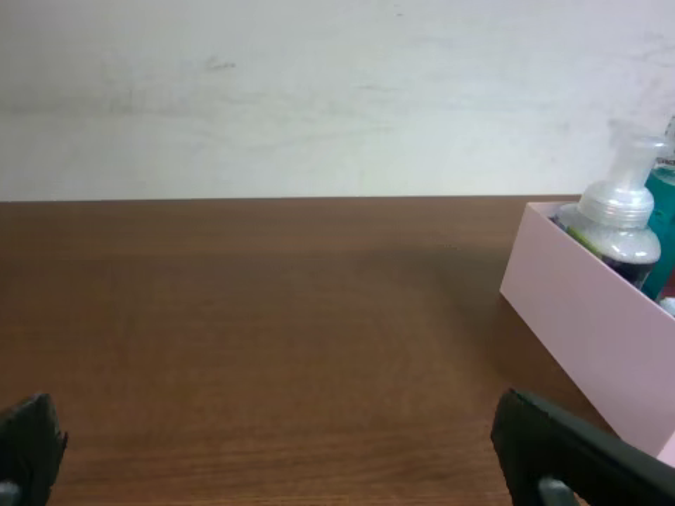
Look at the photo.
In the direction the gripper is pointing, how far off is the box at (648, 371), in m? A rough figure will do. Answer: 0.14
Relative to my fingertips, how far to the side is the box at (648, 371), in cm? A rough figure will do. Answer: right 22
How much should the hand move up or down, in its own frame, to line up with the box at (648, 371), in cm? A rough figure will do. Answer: down 11
